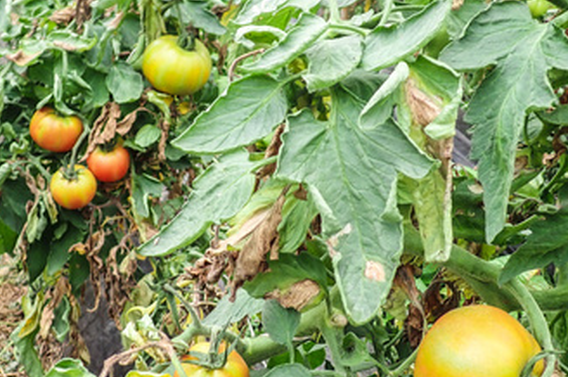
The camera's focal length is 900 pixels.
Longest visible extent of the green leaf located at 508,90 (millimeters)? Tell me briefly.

132mm or so.

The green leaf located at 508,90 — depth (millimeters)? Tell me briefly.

Looks like 495mm.

